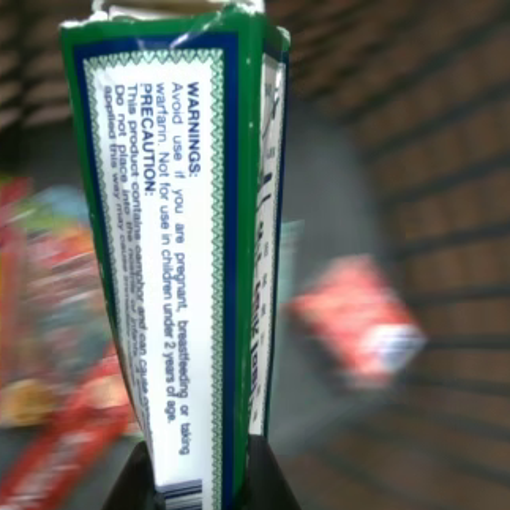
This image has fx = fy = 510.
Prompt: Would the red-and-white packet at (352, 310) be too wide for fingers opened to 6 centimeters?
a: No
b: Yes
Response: b

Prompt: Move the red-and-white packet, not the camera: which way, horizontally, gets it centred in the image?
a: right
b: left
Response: b

